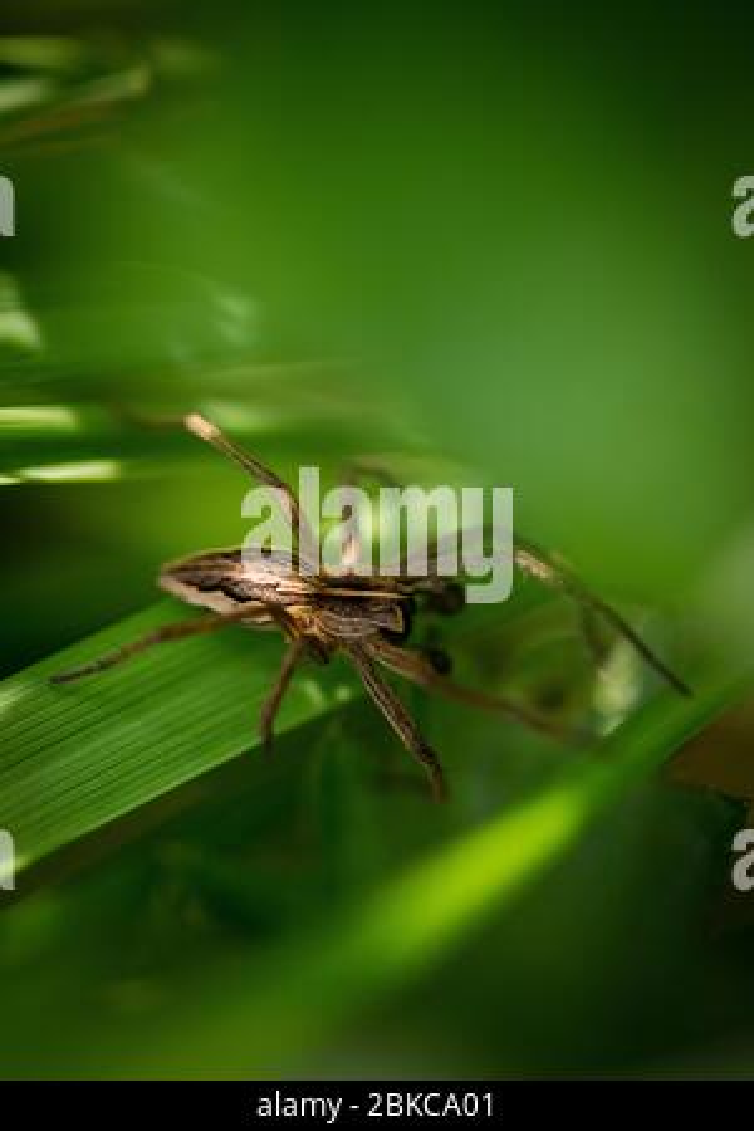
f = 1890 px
Seen from the camera, the spider near (345, 619) lies at a depth of 3.4 in.
